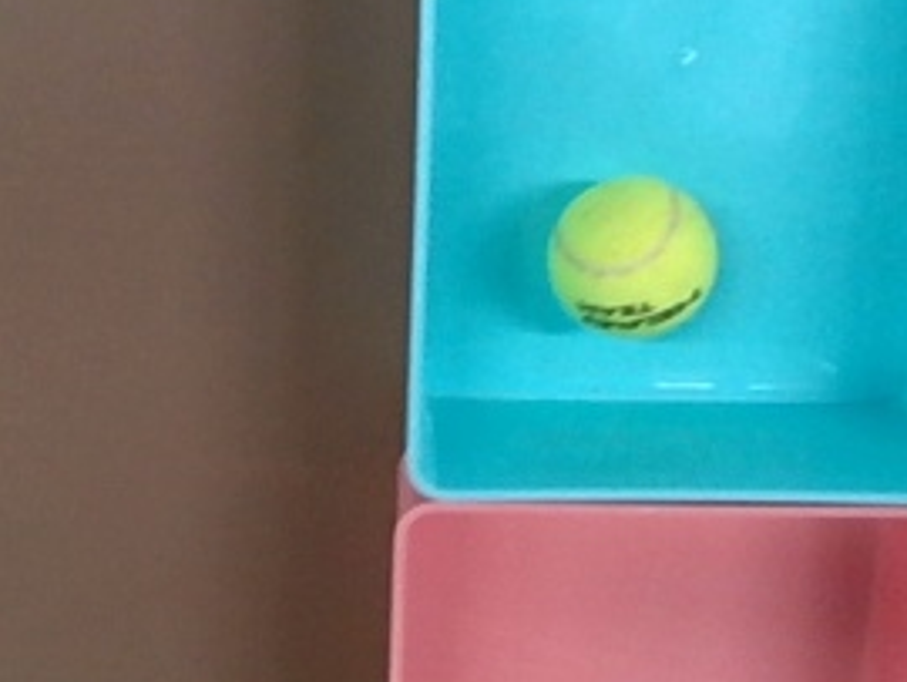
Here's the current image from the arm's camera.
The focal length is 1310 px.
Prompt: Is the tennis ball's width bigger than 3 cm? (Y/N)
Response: Y

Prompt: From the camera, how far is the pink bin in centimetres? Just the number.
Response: 59.3

